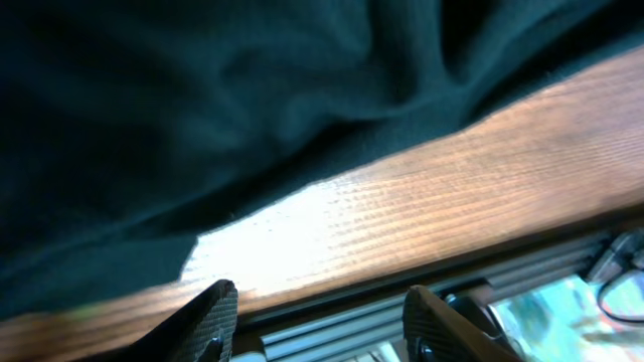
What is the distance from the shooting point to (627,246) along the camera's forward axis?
0.30 metres

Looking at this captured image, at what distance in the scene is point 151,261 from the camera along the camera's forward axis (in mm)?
154

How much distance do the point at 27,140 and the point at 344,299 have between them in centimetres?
18.2

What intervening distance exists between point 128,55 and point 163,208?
0.06 m

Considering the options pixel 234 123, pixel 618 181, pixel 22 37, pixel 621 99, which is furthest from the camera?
pixel 618 181

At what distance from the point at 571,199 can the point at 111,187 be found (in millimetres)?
308

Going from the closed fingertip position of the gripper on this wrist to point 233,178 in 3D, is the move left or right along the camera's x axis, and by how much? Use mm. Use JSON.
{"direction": "left", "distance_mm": 38}

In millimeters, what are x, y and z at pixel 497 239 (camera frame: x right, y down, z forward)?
(135, 45, 252)

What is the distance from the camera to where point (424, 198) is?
19.5cm

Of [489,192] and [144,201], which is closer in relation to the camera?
[144,201]

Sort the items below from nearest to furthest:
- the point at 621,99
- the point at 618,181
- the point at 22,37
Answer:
the point at 22,37 → the point at 621,99 → the point at 618,181

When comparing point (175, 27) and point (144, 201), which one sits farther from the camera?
point (144, 201)

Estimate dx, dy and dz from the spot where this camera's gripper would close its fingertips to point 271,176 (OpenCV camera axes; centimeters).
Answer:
(-2.3, -3.6, 5.4)

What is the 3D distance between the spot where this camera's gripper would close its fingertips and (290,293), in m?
0.12

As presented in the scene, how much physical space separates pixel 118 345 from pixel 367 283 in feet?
0.50

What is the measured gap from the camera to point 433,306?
7.6cm

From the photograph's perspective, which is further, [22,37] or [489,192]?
[489,192]

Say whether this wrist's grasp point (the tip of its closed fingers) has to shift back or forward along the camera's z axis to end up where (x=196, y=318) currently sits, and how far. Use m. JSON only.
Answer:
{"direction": "back", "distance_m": 0.027}

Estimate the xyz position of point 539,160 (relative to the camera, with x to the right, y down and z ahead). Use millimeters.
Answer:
(143, -14, 214)

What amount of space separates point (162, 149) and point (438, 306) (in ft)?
0.36

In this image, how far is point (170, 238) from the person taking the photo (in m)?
0.15

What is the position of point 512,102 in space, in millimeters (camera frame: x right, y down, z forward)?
(98, -41, 167)

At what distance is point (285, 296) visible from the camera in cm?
20.4

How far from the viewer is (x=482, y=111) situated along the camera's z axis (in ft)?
0.55

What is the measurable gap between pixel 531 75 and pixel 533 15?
3.2 centimetres

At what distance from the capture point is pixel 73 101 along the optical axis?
0.11 metres

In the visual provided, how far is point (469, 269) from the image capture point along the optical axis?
24.4 cm
